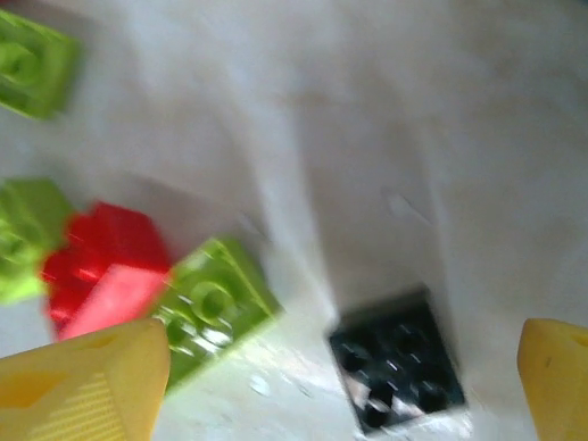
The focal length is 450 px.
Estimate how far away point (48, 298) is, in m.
0.135
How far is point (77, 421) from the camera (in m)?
0.063
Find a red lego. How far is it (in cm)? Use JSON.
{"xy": [105, 279], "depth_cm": 13.0}
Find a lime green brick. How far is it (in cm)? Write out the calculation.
Position in the image: (216, 299)
Endpoints: (172, 275), (228, 348)
Span in pixels = √((228 − 172)² + (348 − 275)²) = 92 px
Physical span ≈ 2.9 cm
Depth = focal length × physical span ÷ span in pixels = 450 × 2.9 ÷ 92 = 14.2 cm
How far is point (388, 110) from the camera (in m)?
0.145
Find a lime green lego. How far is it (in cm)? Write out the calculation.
Position in the image: (26, 60)
Endpoints: (1, 103), (32, 22)
Span in pixels = √((32 − 1)² + (103 − 22)²) = 87 px
Physical span ≈ 3.1 cm
Depth = focal length × physical span ÷ span in pixels = 450 × 3.1 ÷ 87 = 16.0 cm
